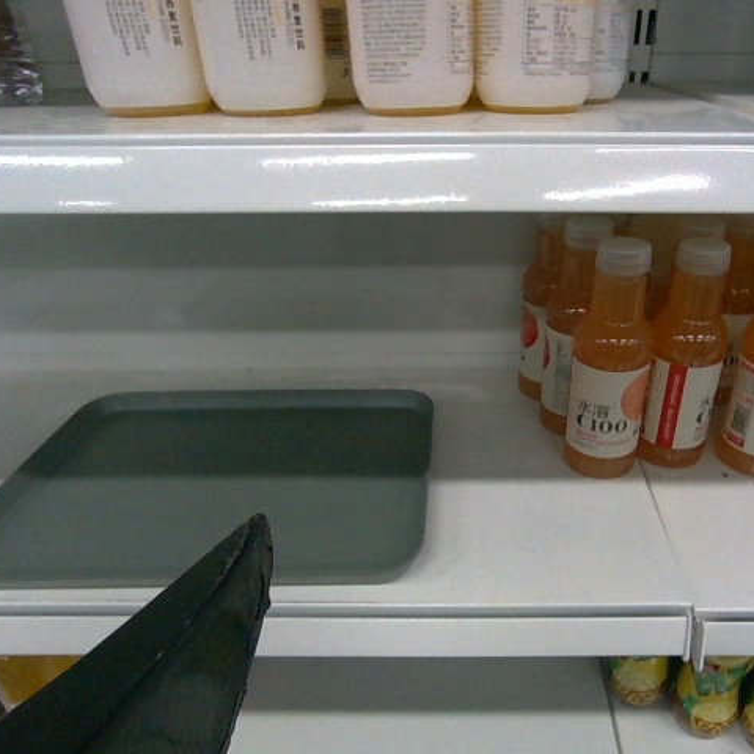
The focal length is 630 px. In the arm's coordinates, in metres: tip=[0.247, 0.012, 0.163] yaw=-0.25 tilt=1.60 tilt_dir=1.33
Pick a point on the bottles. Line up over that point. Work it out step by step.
Bottles: at (695, 369)
Spot straight below the gripper: below the image
Error right in the image ≈ 0.167 m
Error up in the image ≈ 0.376 m
Image right, in the arm's axes = (cos(yaw), sin(yaw)) = (cos(-0.25), sin(-0.25)) = (0.969, -0.247)
Image up, in the arm's axes = (-sin(yaw), cos(yaw)) = (0.247, 0.969)
Move = error right * image right + error up * image up = 0.167 * (0.969, -0.247) + 0.376 * (0.247, 0.969) = (0.255, 0.323) m
Goal = tip + move = (0.247, 0.012) + (0.255, 0.323) = (0.502, 0.335) m
Distance to move = sqrt(0.255^2 + 0.323^2) = 0.412 m
Lined up before the move (within 0.02 m)? 0.412 >= 0.02, so no
